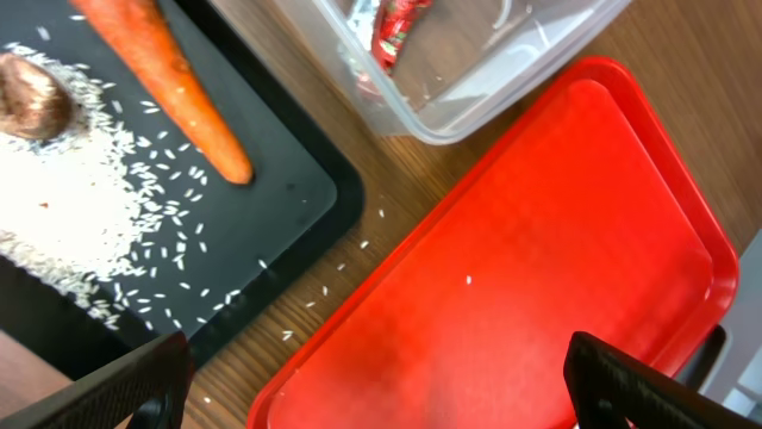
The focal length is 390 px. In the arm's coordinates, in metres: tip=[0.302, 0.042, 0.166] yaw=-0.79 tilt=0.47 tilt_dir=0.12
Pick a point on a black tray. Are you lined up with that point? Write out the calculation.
Black tray: pixel (286, 204)
Going straight down, the gripper lands at: (304, 242)
Error right in the picture: about -0.011 m
Error up in the picture: about 0.025 m
Picture right, in the arm's axes = (cos(yaw), sin(yaw)) = (cos(-0.79), sin(-0.79)) = (0.704, -0.710)
Picture up, in the arm's axes = (-sin(yaw), cos(yaw)) = (0.710, 0.704)
Move = error right * picture right + error up * picture up = -0.011 * (0.704, -0.710) + 0.025 * (0.710, 0.704) = (0.010, 0.025) m
New position = tip + move = (0.302, 0.042) + (0.010, 0.025) = (0.312, 0.067) m
Length of the move = sqrt(0.010^2 + 0.025^2) = 0.027 m
Lined up (within 0.02 m)? 0.027 >= 0.02, so no
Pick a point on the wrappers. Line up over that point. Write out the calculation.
Wrappers: pixel (399, 29)
Going straight down, the gripper lands at: (304, 242)
Error right in the picture: about 0.062 m
Error up in the picture: about 0.141 m
Picture right, in the arm's axes = (cos(yaw), sin(yaw)) = (cos(-0.79), sin(-0.79)) = (0.704, -0.710)
Picture up, in the arm's axes = (-sin(yaw), cos(yaw)) = (0.710, 0.704)
Move = error right * picture right + error up * picture up = 0.062 * (0.704, -0.710) + 0.141 * (0.710, 0.704) = (0.144, 0.055) m
New position = tip + move = (0.302, 0.042) + (0.144, 0.055) = (0.446, 0.097) m
Length of the move = sqrt(0.144^2 + 0.055^2) = 0.154 m
Lined up before moving (within 0.02 m)? 0.154 >= 0.02, so no
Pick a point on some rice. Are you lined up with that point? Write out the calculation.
Rice: pixel (72, 204)
Going straight down, the gripper lands at: (304, 242)
Error right in the picture: about -0.132 m
Error up in the picture: about 0.028 m
Picture right, in the arm's axes = (cos(yaw), sin(yaw)) = (cos(-0.79), sin(-0.79)) = (0.704, -0.710)
Picture up, in the arm's axes = (-sin(yaw), cos(yaw)) = (0.710, 0.704)
Move = error right * picture right + error up * picture up = -0.132 * (0.704, -0.710) + 0.028 * (0.710, 0.704) = (-0.073, 0.113) m
New position = tip + move = (0.302, 0.042) + (-0.073, 0.113) = (0.229, 0.155) m
Length of the move = sqrt((-0.073)^2 + 0.113^2) = 0.135 m
Lined up (within 0.02 m)? 0.135 >= 0.02, so no
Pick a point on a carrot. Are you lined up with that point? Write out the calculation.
Carrot: pixel (179, 82)
Going straight down, the gripper lands at: (304, 242)
Error right in the picture: about -0.068 m
Error up in the picture: about 0.094 m
Picture right, in the arm's axes = (cos(yaw), sin(yaw)) = (cos(-0.79), sin(-0.79)) = (0.704, -0.710)
Picture up, in the arm's axes = (-sin(yaw), cos(yaw)) = (0.710, 0.704)
Move = error right * picture right + error up * picture up = -0.068 * (0.704, -0.710) + 0.094 * (0.710, 0.704) = (0.019, 0.114) m
New position = tip + move = (0.302, 0.042) + (0.019, 0.114) = (0.321, 0.156) m
Length of the move = sqrt(0.019^2 + 0.114^2) = 0.116 m
Lined up (within 0.02 m)? 0.116 >= 0.02, so no
